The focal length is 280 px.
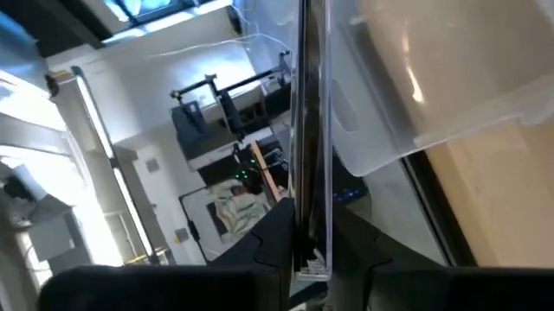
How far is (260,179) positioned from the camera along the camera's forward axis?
3.12 meters

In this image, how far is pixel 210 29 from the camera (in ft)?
12.99

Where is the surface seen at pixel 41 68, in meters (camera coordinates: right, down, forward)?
(-2.819, -1.070, 3.288)

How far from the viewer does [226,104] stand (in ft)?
9.76

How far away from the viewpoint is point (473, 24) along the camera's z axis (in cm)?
17.4

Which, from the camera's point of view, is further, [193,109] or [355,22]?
[193,109]

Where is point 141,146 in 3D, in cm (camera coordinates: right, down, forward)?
(-177.5, -15.7, 358.8)

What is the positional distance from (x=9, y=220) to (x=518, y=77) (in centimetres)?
341.6

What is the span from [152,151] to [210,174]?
0.88 meters

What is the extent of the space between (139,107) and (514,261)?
13.166ft

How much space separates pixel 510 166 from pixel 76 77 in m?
4.27

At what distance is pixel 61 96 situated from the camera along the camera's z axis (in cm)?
335.6

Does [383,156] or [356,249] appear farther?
[383,156]

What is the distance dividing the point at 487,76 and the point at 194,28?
4.33 meters

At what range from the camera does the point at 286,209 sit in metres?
0.09

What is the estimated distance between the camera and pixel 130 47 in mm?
3665

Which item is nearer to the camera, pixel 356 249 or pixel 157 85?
pixel 356 249

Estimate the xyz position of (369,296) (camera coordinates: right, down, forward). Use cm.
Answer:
(2.0, 3.1, 6.2)

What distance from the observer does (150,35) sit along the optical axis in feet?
12.27

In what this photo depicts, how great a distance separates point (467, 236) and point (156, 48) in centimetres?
421.9

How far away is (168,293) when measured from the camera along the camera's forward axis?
0.04 metres

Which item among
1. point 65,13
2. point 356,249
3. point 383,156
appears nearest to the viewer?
point 356,249

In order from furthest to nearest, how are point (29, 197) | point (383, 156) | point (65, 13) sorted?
point (65, 13) > point (29, 197) > point (383, 156)
